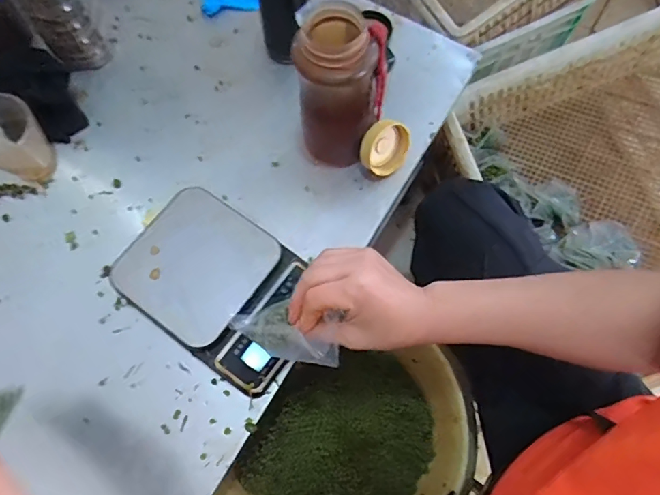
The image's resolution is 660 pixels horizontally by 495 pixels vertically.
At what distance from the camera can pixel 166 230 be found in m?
0.526

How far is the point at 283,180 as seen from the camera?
0.601 metres

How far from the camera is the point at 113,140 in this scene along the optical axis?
62.8cm

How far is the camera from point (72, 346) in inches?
21.14

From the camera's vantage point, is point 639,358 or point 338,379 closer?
point 639,358

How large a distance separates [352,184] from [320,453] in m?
0.379

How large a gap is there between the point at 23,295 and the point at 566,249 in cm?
78.1

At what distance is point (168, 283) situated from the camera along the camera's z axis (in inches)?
20.16

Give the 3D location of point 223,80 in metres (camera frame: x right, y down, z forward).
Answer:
(-0.148, -0.232, 0.655)

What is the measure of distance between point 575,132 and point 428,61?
0.405 meters

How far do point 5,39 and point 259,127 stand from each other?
36.3cm

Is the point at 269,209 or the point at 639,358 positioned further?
the point at 269,209

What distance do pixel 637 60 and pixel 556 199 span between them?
305 millimetres

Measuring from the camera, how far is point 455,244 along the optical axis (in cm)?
56.9

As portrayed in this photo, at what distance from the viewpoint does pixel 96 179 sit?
0.608 meters

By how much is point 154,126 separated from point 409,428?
1.811 feet

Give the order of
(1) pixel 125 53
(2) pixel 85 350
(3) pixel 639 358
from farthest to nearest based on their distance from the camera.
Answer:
(1) pixel 125 53, (2) pixel 85 350, (3) pixel 639 358

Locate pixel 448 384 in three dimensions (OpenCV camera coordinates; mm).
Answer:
(164, 191, 655)

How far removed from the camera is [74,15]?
58.8 centimetres

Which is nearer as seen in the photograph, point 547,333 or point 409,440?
point 547,333

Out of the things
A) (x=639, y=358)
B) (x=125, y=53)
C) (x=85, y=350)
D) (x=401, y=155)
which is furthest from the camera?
(x=125, y=53)

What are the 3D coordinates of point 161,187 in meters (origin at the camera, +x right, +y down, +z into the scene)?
(-0.215, -0.076, 0.604)

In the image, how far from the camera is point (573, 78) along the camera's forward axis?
0.853 meters
